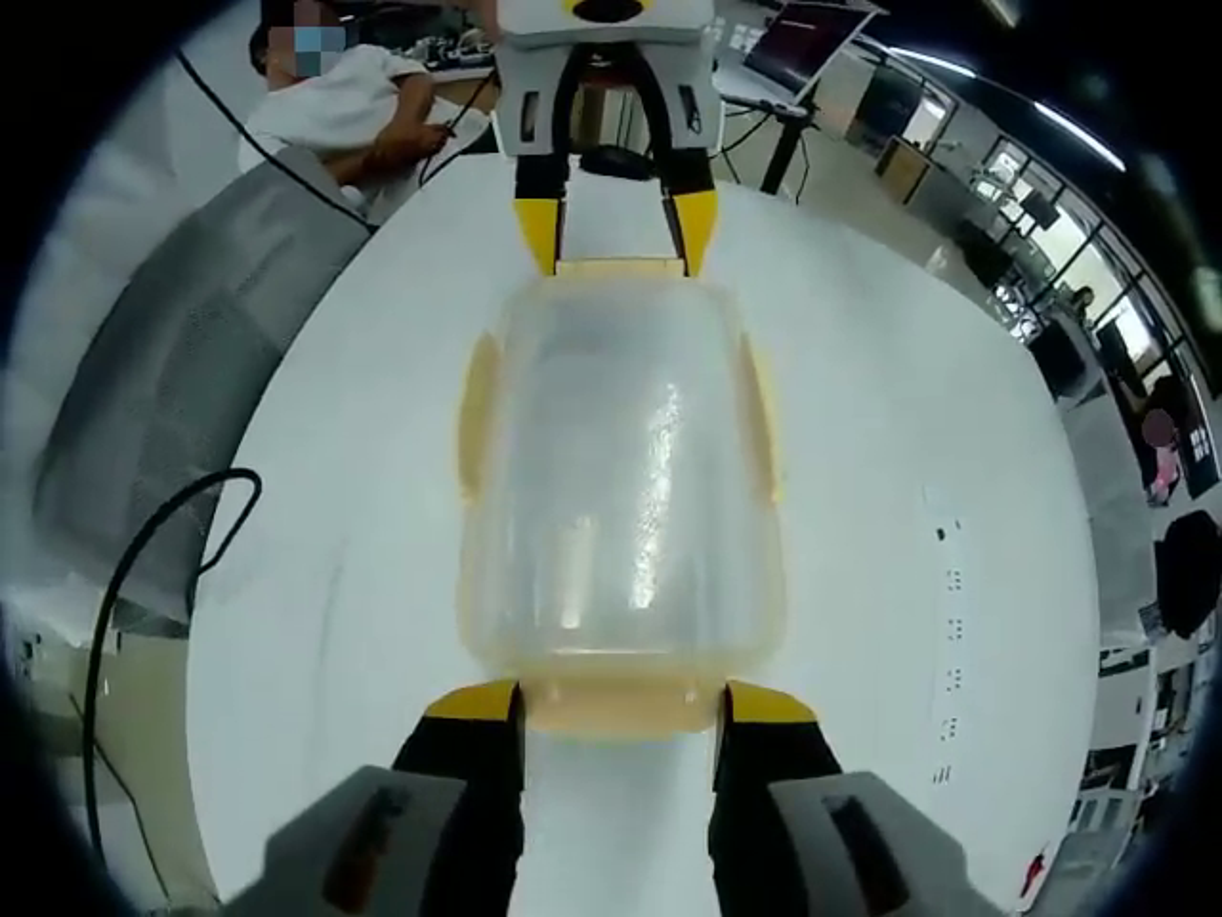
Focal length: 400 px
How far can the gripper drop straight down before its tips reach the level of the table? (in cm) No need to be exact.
9 cm
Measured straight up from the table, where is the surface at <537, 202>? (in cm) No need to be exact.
13 cm
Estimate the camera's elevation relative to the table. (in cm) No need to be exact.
22 cm
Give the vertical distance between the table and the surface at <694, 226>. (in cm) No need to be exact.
13 cm
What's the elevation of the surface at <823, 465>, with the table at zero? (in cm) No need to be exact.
0 cm
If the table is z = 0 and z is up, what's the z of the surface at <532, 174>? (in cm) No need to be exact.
14 cm
